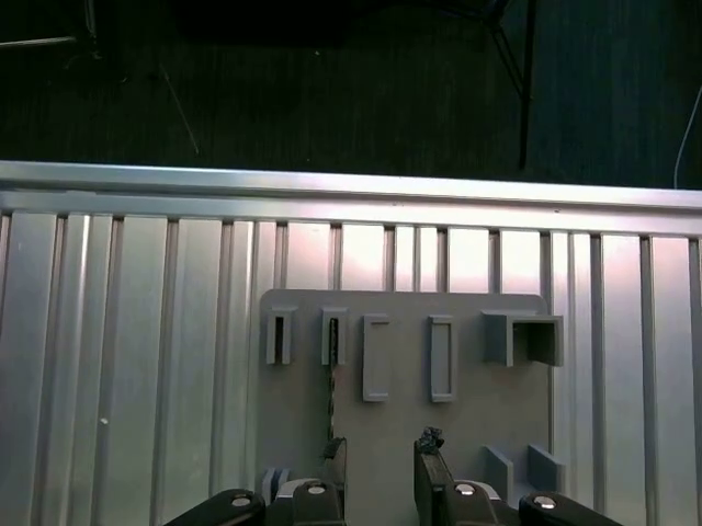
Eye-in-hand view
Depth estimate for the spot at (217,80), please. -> about 112.4 cm
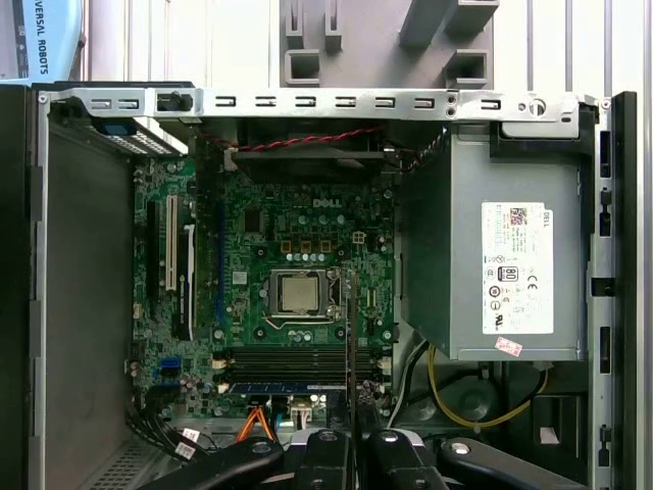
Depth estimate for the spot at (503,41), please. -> about 39.3 cm
